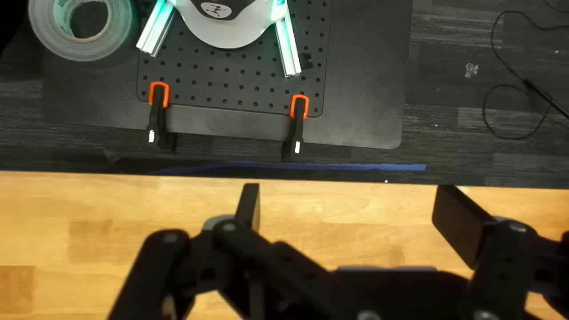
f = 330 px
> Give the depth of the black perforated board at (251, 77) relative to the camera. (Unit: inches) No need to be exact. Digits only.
24
